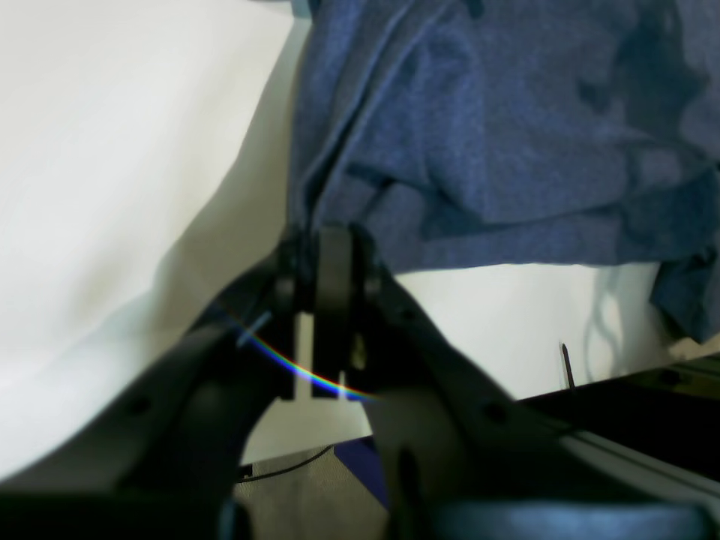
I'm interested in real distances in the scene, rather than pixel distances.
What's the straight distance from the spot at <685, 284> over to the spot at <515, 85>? 22.7 cm.
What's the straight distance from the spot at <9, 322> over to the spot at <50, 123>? 7.0 cm.
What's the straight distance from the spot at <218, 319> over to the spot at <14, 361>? 10.7 cm.
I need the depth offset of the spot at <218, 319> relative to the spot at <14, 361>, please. -5.1 cm.
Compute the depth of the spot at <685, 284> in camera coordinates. 33.0 cm.
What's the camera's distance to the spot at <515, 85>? 22.0 cm.
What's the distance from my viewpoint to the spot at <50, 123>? 12.9 cm.
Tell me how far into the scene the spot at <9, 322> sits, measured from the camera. 13.0 cm.
